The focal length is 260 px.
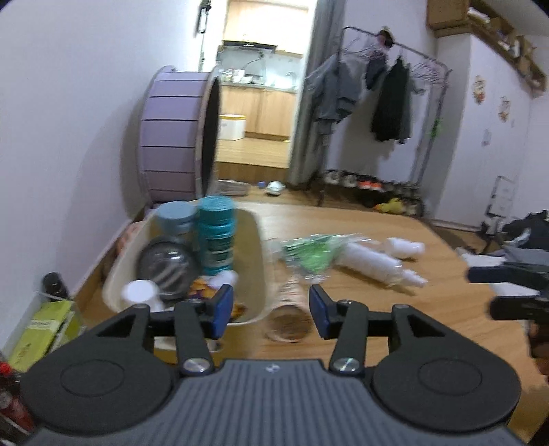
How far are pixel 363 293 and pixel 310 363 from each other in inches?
11.38

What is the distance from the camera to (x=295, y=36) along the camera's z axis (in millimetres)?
2957

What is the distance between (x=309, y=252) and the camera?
1.177ft

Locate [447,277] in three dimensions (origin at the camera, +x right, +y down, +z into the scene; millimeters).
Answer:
(318, 88, 378)

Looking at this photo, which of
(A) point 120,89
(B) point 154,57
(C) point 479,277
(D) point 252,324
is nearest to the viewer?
(D) point 252,324

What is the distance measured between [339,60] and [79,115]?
1.750m

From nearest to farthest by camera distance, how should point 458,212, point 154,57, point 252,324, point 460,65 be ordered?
point 252,324
point 154,57
point 460,65
point 458,212

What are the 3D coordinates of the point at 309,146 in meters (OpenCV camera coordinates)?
(0.301, -0.662, 1.968)

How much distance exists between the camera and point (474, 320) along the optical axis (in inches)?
10.96

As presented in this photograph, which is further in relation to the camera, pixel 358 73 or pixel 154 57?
pixel 358 73

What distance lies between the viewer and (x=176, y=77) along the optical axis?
3.228ft

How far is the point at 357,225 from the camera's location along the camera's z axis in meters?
0.510

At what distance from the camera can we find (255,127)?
341.8 centimetres

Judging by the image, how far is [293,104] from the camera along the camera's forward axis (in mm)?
3264

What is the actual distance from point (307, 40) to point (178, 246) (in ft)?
7.400

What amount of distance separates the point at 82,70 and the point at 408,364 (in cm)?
100.5

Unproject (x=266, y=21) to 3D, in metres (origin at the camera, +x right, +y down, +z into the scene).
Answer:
(-0.083, -3.041, 2.834)

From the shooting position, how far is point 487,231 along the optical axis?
195.3 cm

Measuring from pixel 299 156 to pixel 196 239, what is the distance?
6.146ft

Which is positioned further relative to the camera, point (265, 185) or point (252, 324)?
point (265, 185)

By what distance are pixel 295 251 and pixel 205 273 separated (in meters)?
0.130

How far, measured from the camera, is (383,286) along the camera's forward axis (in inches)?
13.39

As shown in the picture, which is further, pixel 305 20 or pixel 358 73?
pixel 305 20
